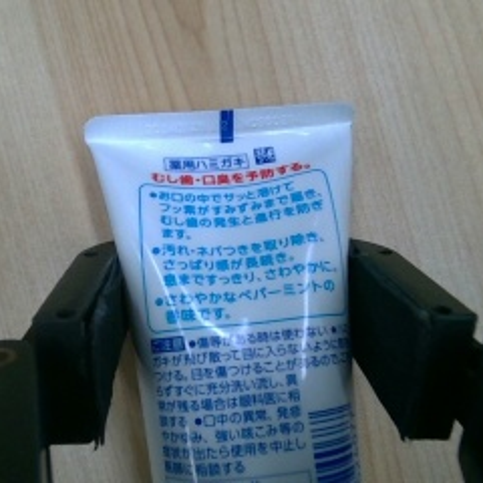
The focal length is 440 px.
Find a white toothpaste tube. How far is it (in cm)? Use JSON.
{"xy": [236, 280], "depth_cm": 7.8}
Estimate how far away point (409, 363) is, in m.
0.069
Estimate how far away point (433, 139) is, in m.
0.111
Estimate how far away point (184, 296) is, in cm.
7.8
